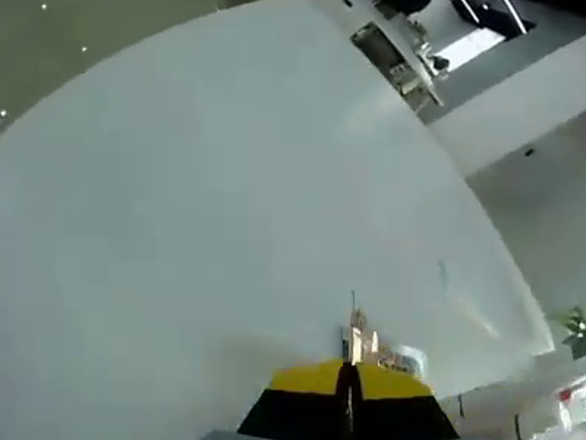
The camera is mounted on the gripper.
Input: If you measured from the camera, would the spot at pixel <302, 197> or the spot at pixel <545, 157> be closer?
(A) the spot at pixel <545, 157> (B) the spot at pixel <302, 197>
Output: B
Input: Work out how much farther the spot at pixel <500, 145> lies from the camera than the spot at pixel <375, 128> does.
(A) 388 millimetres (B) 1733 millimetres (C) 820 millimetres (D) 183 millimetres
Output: B
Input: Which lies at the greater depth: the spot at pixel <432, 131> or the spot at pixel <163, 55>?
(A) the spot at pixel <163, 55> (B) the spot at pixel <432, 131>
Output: B
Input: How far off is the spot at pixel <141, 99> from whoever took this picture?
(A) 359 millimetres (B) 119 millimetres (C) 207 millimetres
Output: C
